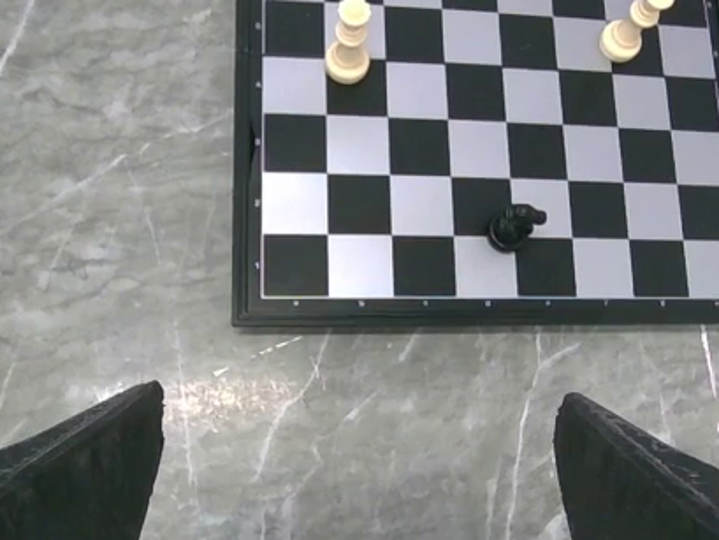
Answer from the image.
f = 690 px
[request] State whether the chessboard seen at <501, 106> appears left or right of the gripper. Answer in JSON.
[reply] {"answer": "right"}
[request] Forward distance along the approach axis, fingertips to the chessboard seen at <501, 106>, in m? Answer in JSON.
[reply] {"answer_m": 0.279}
